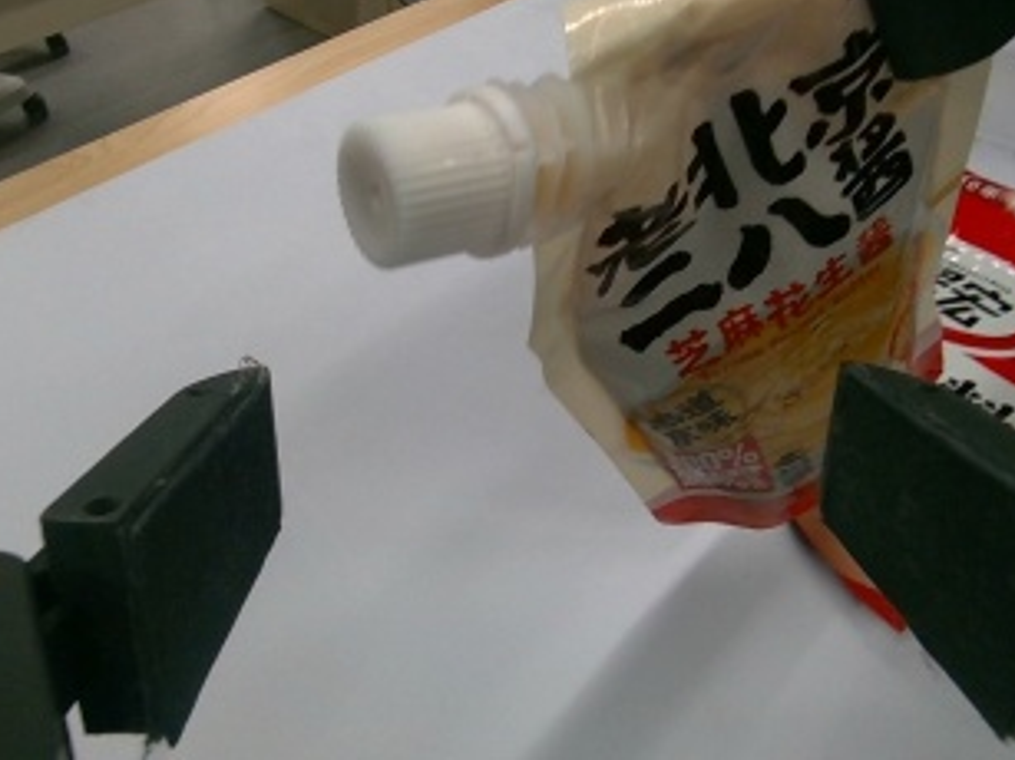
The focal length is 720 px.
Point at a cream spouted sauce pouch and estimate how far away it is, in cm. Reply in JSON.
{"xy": [722, 176], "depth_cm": 11.2}
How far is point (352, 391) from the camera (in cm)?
28.4
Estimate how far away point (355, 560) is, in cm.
23.7
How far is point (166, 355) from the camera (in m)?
0.304
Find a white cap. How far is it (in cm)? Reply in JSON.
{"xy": [434, 163], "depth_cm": 8.2}
